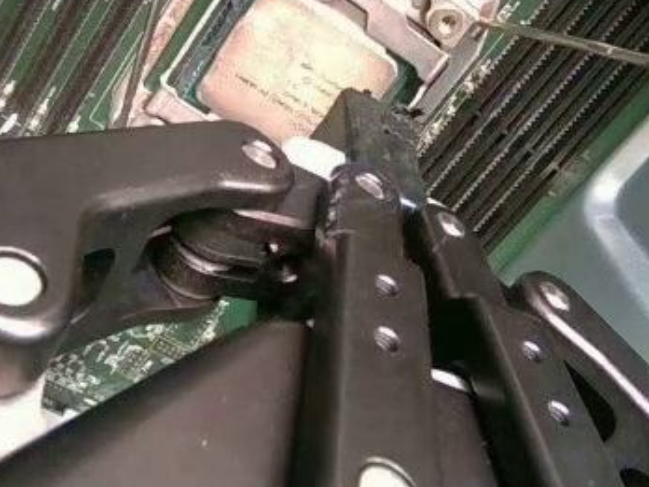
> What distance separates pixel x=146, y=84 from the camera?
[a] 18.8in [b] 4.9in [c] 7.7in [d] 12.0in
c
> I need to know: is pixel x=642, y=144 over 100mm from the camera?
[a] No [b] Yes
b
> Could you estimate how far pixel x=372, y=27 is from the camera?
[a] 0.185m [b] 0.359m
a
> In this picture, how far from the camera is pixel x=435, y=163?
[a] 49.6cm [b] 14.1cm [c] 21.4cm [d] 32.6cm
c
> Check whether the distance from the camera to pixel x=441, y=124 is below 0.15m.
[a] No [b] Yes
a
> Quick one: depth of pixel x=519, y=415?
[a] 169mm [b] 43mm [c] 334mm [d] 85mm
d
